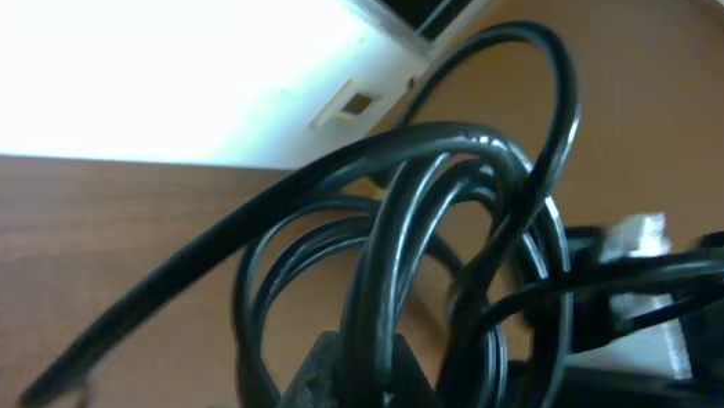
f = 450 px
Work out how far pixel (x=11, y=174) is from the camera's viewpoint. Pixel (x=11, y=174) sits about 0.526 m away.
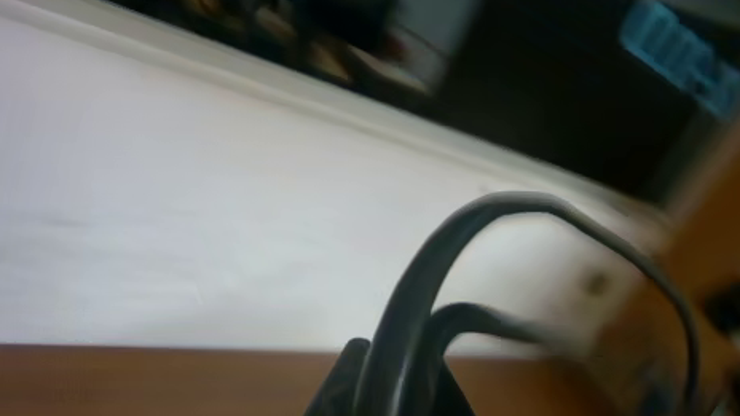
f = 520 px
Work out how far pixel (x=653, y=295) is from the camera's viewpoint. Pixel (x=653, y=295) sits about 1.108 m away.
